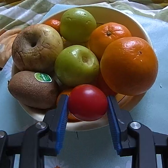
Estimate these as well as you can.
Query: Compare the wrinkled brown apple @ (x=36, y=47) with the small red fruit @ (x=87, y=102): which one is closer to the camera?
[A] the small red fruit [B] the wrinkled brown apple
Result: A
Query: Given the kiwi @ (x=32, y=90) and the cream bowl @ (x=141, y=33), return the one farther from the camera.
[A] the kiwi [B] the cream bowl
Result: B
Query: I'm about to grab the small red fruit @ (x=87, y=102). How wide is it?
[A] 6.9 cm [B] 0.7 cm [C] 3.3 cm [D] 1.5 cm
Result: C
